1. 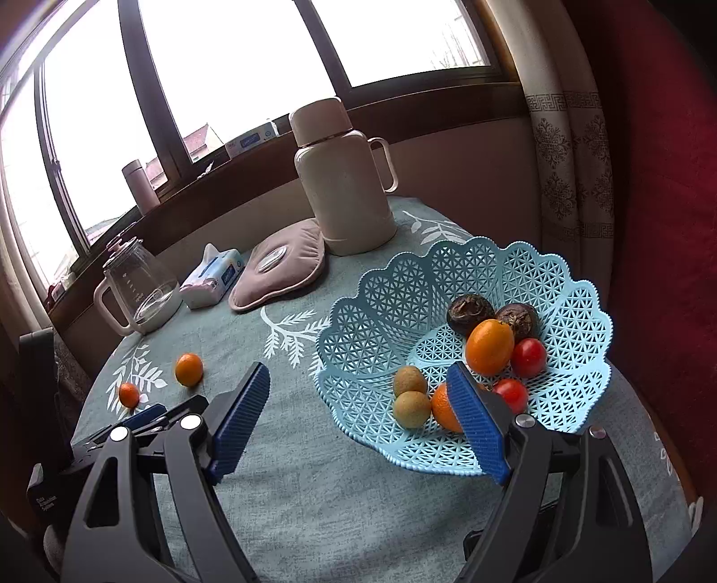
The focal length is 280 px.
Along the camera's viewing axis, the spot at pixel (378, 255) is 0.39 m out.
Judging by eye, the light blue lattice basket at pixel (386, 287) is 0.26 m from the camera.
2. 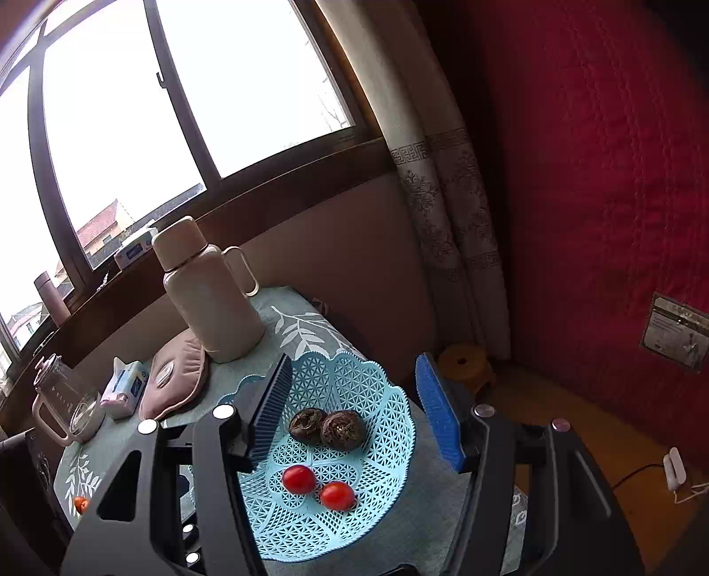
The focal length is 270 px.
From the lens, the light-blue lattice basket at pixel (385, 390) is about 0.23 m away.
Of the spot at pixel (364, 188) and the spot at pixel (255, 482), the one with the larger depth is the spot at pixel (364, 188).
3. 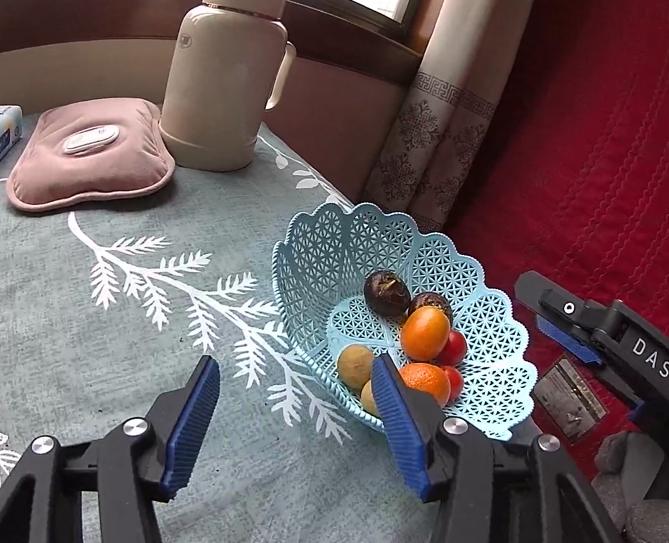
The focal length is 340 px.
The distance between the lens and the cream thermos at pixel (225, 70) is 0.28 m.
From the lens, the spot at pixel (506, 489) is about 0.07 m away.
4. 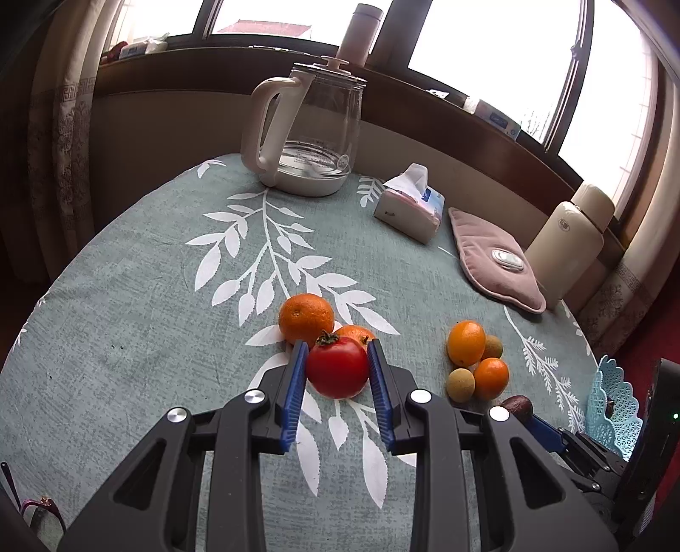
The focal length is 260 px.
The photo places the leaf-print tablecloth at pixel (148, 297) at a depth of 0.16 m.
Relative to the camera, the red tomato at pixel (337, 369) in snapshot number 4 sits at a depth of 0.11 m.
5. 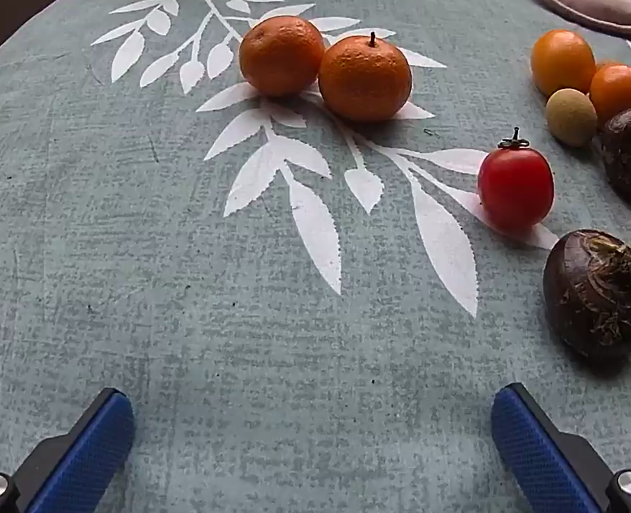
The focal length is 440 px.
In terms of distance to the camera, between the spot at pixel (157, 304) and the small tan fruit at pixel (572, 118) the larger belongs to the small tan fruit at pixel (572, 118).
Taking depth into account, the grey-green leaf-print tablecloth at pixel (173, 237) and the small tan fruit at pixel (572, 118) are 0.17 m apart.
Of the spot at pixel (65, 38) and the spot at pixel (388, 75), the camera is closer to the spot at pixel (388, 75).
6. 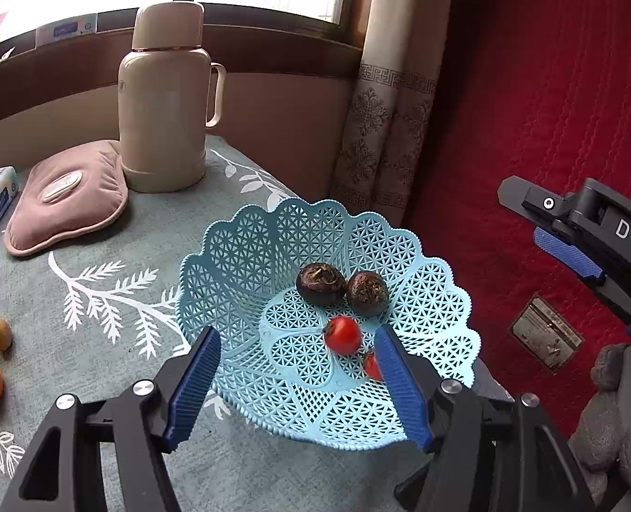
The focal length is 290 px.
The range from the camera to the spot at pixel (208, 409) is 0.16 m.
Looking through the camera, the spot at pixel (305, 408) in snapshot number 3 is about 0.19 m away.
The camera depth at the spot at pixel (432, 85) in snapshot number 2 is 0.59 m.
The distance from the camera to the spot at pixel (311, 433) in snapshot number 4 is 0.14 m.
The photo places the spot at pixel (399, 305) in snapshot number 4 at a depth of 0.25 m.
